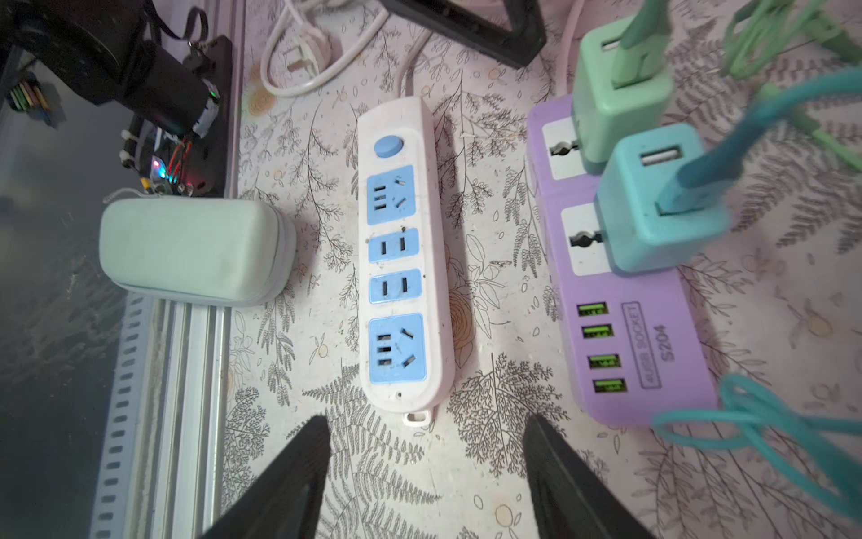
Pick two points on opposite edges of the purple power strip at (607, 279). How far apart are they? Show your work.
Actual size ~ 15.5 cm
Edge pixels: (549, 101), (653, 417)
Size in the image = sqrt((653 - 549)**2 + (417 - 101)**2) = 333 px
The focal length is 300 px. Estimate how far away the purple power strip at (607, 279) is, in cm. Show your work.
Depth = focal length * actual size / size in the image = 300 * 15.5 / 333 = 14.0 cm
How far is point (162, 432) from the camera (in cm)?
24.5
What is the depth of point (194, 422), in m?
0.237
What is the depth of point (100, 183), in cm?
37.3
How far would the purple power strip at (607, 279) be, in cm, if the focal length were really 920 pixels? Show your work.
Depth = focal length * actual size / size in the image = 920 * 15.5 / 333 = 42.8 cm
